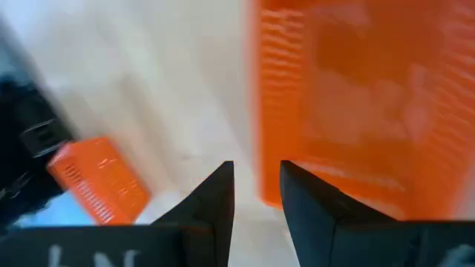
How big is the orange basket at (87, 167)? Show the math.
Physical size ≈ 14.2 cm
Edges: (66, 144), (137, 216)
Size in pixels = √((137 - 66)² + (216 - 144)²) = 101 px
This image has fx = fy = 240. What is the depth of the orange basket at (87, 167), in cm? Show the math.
Distance = focal length × physical size / size in pixels = 240 × 14.2 / 101 = 33.7 cm
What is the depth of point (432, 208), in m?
0.176
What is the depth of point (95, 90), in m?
0.337
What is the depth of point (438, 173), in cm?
16.6
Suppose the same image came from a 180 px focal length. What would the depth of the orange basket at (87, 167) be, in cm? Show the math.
Distance = focal length × physical size / size in pixels = 180 × 14.2 / 101 = 25.3 cm
